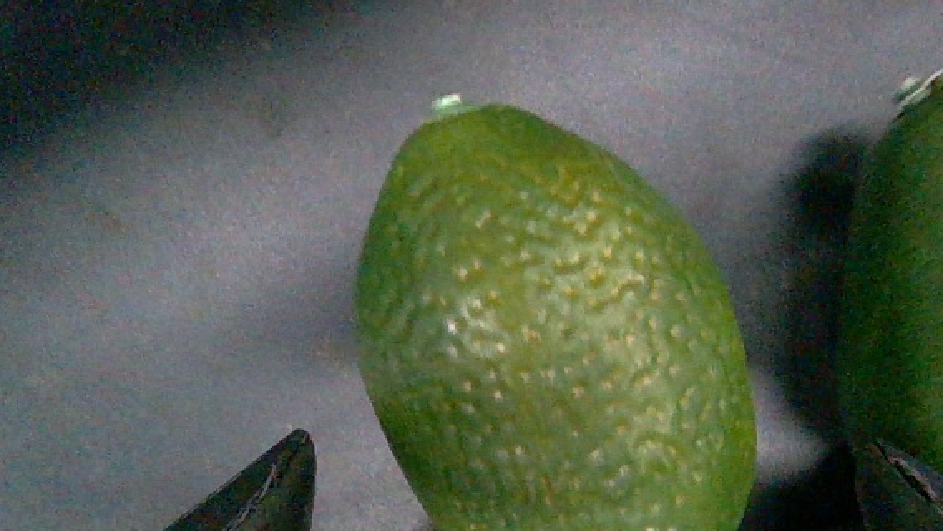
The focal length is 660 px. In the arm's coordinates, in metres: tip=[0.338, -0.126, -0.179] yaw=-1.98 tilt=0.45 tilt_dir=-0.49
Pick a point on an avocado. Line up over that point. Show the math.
Avocado: pixel (558, 355)
Going straight down, the gripper lands at: (583, 459)
Gap right in the image ≈ -0.006 m
Gap up in the image ≈ 0.018 m
Image right, in the arm's axes = (cos(yaw), sin(yaw)) = (cos(-1.98), sin(-1.98)) = (-0.398, -0.917)
Image up, in the arm's axes = (-sin(yaw), cos(yaw)) = (0.917, -0.398)
Move = gap right × image right + gap up × image up = -0.006 × (-0.398, -0.917) + 0.018 × (0.917, -0.398) = (0.019, -0.002) m
Target = tip + move = (0.338, -0.126) + (0.019, -0.002) = (0.357, -0.128) m
Distance to move = √(0.019² + (-0.002)²) = 0.019 m
Lined up before moving (within 0.02 m)? 0.019 < 0.02, so yes
